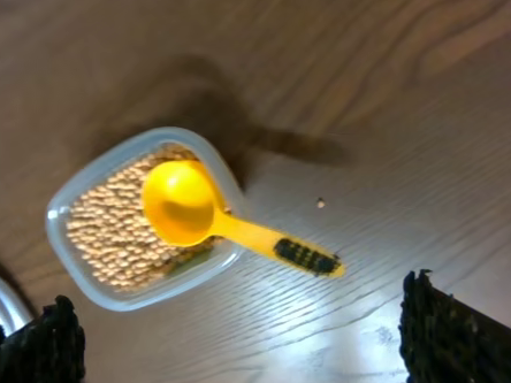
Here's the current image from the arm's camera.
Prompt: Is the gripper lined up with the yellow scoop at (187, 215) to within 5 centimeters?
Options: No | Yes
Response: No

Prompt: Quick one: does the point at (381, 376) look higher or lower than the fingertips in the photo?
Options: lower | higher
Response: lower

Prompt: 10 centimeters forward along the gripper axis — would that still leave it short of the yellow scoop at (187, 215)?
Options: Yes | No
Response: Yes

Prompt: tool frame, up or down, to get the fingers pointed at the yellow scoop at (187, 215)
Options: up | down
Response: down

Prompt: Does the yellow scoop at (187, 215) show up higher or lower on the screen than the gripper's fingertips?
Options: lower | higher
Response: higher

